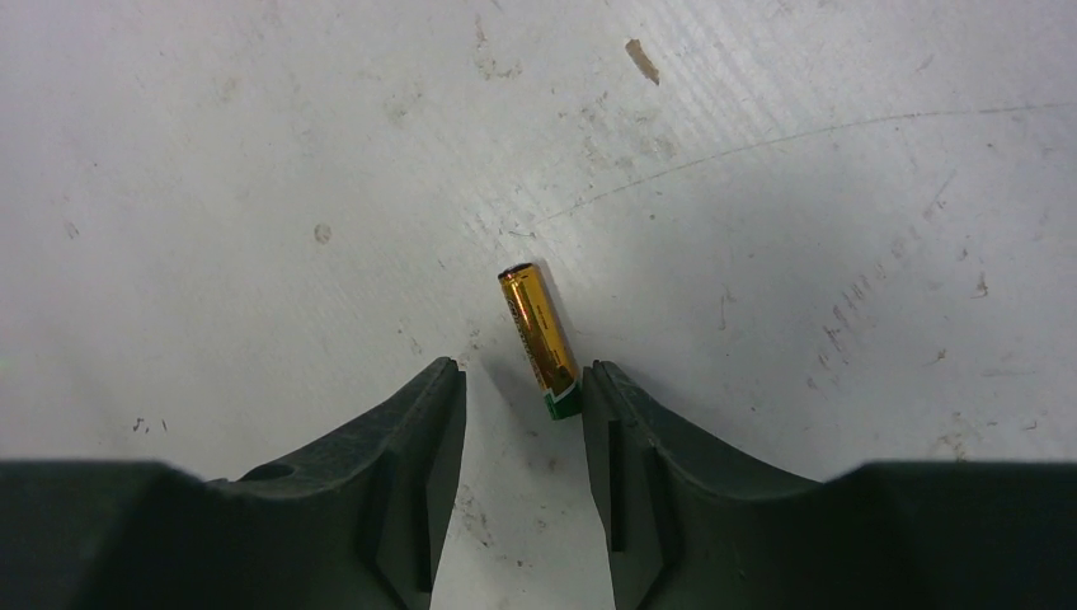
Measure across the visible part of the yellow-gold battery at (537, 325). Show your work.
Actual size: about 4.4 cm
Opposite edges: (515, 266), (572, 414)
Size in the image = sqrt((572 - 515)^2 + (414 - 266)^2) = 159 px
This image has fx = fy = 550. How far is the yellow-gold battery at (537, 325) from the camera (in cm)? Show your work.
Depth = focal length * actual size / size in the image = 550 * 4.4 / 159 = 15.2 cm
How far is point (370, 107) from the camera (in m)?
0.16
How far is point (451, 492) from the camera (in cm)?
13.4
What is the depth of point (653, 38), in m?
0.13
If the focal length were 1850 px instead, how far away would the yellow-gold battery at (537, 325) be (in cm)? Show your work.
Depth = focal length * actual size / size in the image = 1850 * 4.4 / 159 = 51.2 cm
